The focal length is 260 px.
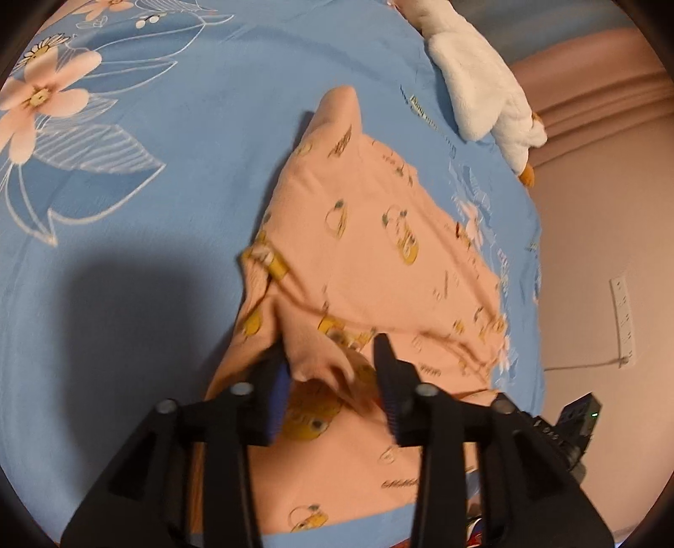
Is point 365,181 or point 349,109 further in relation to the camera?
point 365,181

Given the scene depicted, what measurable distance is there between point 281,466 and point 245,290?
0.288ft

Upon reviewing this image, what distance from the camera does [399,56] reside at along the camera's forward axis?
0.352 m

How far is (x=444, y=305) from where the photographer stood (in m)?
0.234

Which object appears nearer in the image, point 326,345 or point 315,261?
point 326,345

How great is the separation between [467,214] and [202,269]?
37.7 centimetres

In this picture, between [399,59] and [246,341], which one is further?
[399,59]

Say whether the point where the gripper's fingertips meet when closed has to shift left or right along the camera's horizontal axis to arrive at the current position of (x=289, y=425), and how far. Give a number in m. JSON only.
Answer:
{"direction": "left", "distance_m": 0.023}

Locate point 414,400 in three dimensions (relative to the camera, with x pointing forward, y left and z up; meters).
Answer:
(0.075, -0.025, -0.041)

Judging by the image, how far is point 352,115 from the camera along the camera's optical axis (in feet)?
0.480

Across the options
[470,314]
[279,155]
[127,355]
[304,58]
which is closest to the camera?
[127,355]

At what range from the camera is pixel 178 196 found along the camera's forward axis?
106mm

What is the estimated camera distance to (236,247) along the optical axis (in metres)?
0.122

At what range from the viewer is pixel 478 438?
0.209 ft

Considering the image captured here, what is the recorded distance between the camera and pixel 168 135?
0.106 m

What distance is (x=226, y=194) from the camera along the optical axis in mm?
125

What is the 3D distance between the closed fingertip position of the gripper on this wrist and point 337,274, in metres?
0.043

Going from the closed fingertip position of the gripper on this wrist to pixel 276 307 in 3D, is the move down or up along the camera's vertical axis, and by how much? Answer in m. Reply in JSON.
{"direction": "up", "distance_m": 0.020}

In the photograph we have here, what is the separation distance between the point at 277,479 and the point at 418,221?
0.761 ft

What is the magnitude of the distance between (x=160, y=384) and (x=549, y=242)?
158.5 cm

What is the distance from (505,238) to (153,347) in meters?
0.621

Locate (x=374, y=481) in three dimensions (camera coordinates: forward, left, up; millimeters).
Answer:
(123, -23, -129)

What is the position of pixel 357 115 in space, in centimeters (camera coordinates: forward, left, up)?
(15.3, -1.4, 10.9)

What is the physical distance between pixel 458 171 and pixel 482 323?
0.272 meters

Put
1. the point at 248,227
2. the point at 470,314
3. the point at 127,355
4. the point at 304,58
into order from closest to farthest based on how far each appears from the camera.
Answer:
the point at 127,355, the point at 248,227, the point at 304,58, the point at 470,314

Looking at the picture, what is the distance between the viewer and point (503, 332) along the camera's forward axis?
305mm

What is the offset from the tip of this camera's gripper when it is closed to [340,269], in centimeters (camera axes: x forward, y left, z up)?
(2.8, -0.2, 3.8)
